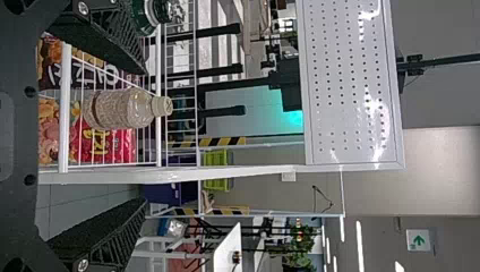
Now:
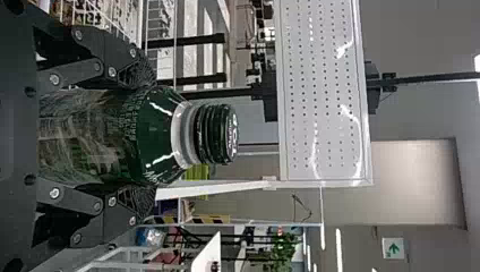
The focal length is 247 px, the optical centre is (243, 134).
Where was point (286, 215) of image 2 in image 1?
[306, 206]
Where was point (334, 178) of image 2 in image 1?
[362, 161]
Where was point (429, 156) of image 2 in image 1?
[458, 144]
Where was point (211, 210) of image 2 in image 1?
[230, 201]
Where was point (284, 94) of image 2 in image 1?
[308, 76]
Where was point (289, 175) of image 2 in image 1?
[315, 159]
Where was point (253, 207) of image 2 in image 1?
[272, 199]
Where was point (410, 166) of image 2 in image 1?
[436, 154]
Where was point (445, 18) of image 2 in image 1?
out of view
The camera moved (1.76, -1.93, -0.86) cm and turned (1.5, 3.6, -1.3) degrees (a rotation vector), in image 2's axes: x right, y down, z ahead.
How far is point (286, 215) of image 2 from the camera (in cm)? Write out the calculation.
Same point in image 1: (306, 206)
Lens distortion: small
Without the rotation = (306, 206) rotated by (-1.5, -3.6, 1.3) degrees = (288, 213)
Parallax in x = 288 - 286 = 2 px, too small to triangulate
Depth by eye ~ 208.3 cm
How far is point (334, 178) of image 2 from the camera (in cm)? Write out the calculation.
Same point in image 1: (362, 161)
Lens distortion: small
Without the rotation = (362, 161) rotated by (-1.5, -3.6, 1.3) degrees = (343, 169)
Parallax in x = 343 - 334 = 9 px, too small to triangulate
Depth by eye ~ 51.7 cm
